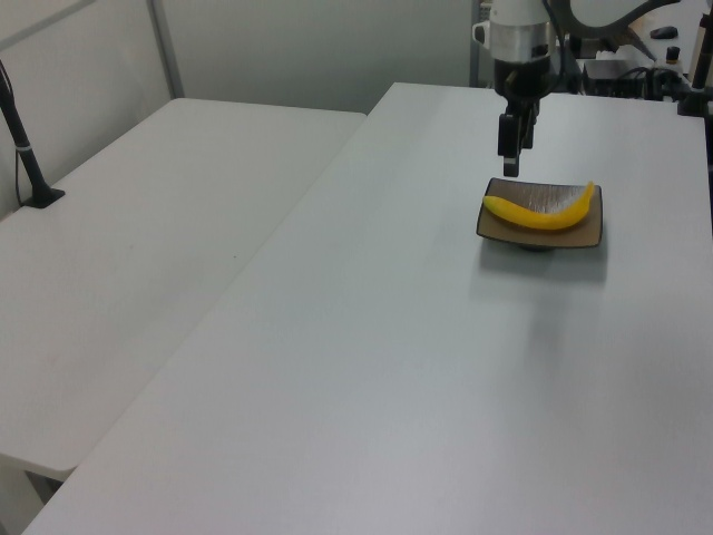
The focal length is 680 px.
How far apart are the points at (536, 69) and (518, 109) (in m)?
0.059
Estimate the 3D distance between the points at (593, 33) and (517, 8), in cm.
12.0
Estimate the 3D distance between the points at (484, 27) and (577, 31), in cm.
18.3
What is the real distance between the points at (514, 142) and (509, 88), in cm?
7.3
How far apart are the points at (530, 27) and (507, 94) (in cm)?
9.9
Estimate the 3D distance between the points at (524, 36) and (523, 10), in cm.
3.2
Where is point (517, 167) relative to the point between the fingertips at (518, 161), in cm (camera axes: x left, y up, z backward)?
1.3, -1.7, 4.8
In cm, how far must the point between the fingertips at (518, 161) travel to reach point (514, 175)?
5.5
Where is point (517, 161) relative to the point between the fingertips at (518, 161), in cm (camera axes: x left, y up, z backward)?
1.5, -0.9, 5.5
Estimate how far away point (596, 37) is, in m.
0.798
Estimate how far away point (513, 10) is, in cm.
87.1
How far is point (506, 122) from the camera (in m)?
0.936
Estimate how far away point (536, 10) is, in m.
0.867
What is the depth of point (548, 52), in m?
0.907
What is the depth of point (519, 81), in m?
0.928
